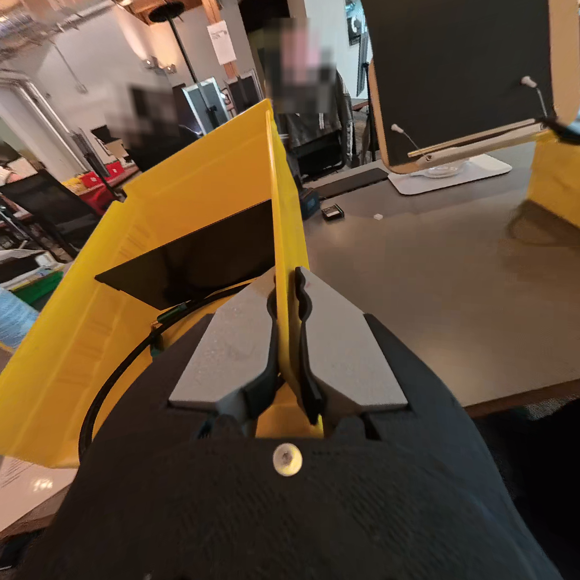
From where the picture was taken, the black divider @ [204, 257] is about 23 centimeters away.
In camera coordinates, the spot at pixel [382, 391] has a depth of 7 centimeters.
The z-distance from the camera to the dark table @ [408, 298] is 35 centimeters.
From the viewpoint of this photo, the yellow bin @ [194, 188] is 31 centimeters away.
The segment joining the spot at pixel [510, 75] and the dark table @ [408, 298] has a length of 46 centimeters.
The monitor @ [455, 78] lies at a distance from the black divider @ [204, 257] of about 56 centimeters.
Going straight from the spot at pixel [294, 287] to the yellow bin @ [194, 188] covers 25 centimeters.
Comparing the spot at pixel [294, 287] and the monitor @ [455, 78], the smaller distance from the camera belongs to the spot at pixel [294, 287].
